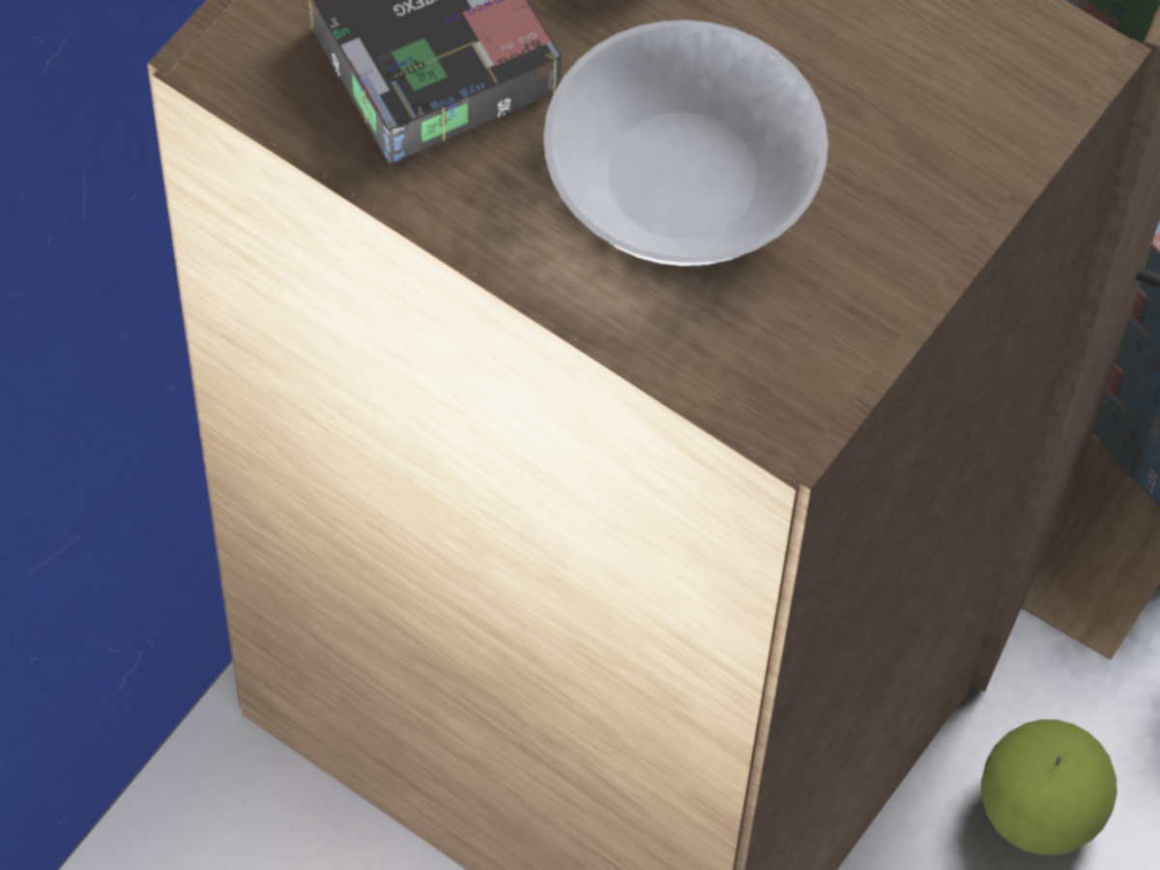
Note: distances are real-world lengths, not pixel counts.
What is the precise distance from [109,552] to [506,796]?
0.974m

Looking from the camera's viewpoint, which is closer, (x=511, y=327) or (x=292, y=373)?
(x=511, y=327)

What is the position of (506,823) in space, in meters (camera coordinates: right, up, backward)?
(-0.040, -0.211, -2.099)

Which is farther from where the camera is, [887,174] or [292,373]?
[292,373]

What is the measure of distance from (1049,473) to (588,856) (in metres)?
0.319

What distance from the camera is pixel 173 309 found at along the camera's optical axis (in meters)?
3.075

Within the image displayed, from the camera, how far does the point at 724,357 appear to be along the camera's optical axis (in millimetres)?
1576

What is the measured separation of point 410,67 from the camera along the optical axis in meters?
1.605

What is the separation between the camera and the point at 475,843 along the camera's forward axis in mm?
2161

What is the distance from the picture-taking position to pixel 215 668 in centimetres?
293.5

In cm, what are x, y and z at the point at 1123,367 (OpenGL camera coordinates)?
(31.7, 3.9, -225.3)

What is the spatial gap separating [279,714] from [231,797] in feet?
0.205

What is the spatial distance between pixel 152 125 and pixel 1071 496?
1.088m

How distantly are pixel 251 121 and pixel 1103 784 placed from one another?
0.777 meters

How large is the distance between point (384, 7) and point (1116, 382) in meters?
0.780

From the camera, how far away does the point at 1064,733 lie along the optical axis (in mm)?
2186

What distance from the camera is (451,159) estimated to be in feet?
5.302

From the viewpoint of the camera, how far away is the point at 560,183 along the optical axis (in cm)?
157.5

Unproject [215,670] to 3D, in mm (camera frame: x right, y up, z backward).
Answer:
(-277, -179, -2934)

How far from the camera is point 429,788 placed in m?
2.136
